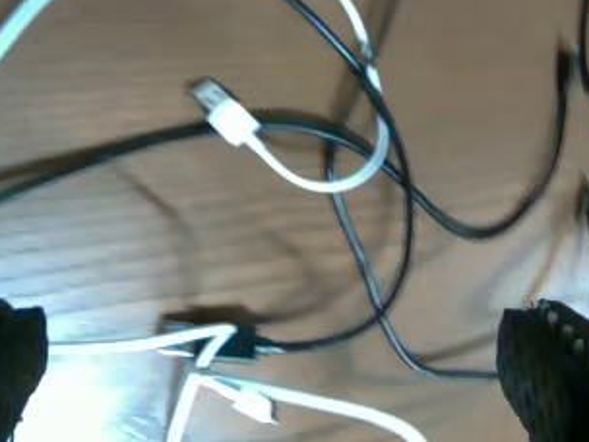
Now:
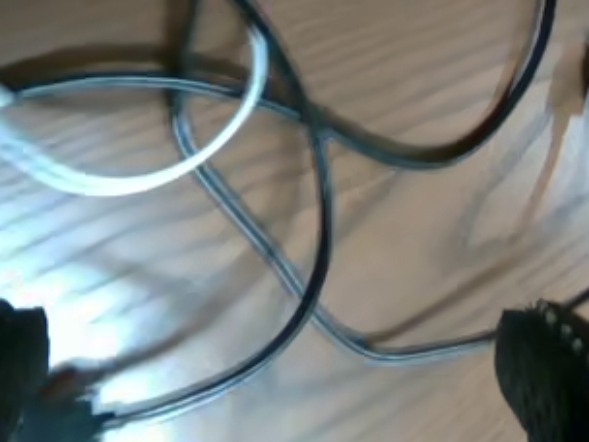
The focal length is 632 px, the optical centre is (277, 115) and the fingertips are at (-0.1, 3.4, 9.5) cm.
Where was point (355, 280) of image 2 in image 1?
[412, 309]
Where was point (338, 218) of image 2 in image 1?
[408, 258]
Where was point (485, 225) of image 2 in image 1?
[500, 297]
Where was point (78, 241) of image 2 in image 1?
[265, 225]
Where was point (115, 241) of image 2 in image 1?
[284, 231]
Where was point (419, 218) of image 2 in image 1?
[458, 277]
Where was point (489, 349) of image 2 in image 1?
[498, 381]
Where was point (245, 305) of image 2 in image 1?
[344, 301]
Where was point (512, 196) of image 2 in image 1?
[519, 280]
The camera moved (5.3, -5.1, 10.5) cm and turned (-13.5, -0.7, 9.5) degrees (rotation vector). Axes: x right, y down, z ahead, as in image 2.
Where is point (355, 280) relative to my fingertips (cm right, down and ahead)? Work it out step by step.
Same point in image 1: (412, 309)
Lens distortion: small
Corrected for the turn = (412, 309) rotated by (13.5, 0.7, -9.5) degrees = (432, 131)
Shift in y = 131 − 280 = -149 px
Pixels from centre = 131 − 115 = 16 px
Depth = (focal length × move down − pixels from centre × move ahead) ÷ shift = (632 × (-5.1) − 16 × 10.5) ÷ (-149) = (-3223.2 − 168) ÷ (-149) = -3391.2 ÷ (-149) = 22.8 cm
Right of the camera = (x − centre x) × depth ÷ focal length = (355 − 277) × 22.8 ÷ 632 = 2.8 cm
Down from the camera = (y − centre y) × depth ÷ focal length = (280 − 115) × 22.8 ÷ 632 = 6.0 cm
From the fingertips = (right, down, depth) − fingertips = (2.8, 6.0, 22.8) − (-0.1, 3.4, 9.5) = (2.9, 2.6, 13.3) cm
Between the fingers? no
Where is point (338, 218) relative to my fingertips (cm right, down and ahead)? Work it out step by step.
Same point in image 1: (408, 258)
Lens distortion: small
Corrected for the turn = (408, 258) rotated by (13.5, 0.7, -9.5) degrees = (422, 84)
Shift in y = 84 − 218 = -134 px
Pixels from centre = 84 − 115 = -31 px
Depth = (focal length × move down − pixels from centre × move ahead) ÷ shift = (632 × (-5.1) − (-31) × 10.5) ÷ (-134) = (-3223.2 − (-325.5)) ÷ (-134) = -2897.7 ÷ (-134) = 21.6 cm
Right of the camera = (x − centre x) × depth ÷ focal length = (338 − 277) × 21.6 ÷ 632 = 2.1 cm
Down from the camera = (y − centre y) × depth ÷ focal length = (218 − 115) × 21.6 ÷ 632 = 3.5 cm
From the fingertips = (right, down, depth) − fingertips = (2.1, 3.5, 21.6) − (-0.1, 3.4, 9.5) = (2.2, 0.1, 12.1) cm
Between the fingers? no
